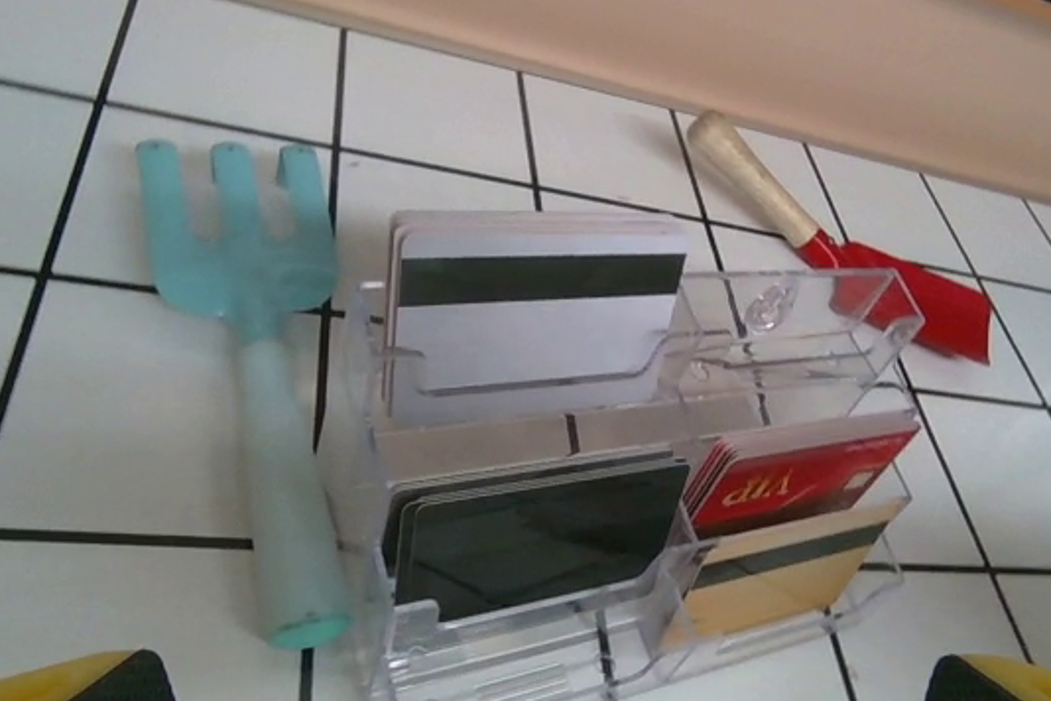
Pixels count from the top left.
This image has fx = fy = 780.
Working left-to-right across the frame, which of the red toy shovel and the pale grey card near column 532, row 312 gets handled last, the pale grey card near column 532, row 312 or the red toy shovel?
the red toy shovel
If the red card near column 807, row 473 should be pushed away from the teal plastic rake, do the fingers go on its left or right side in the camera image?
left
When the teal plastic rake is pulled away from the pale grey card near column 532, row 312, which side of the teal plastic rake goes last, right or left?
right
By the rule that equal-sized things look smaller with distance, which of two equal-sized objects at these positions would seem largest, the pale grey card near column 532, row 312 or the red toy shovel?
the pale grey card
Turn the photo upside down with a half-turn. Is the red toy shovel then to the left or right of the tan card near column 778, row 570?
left
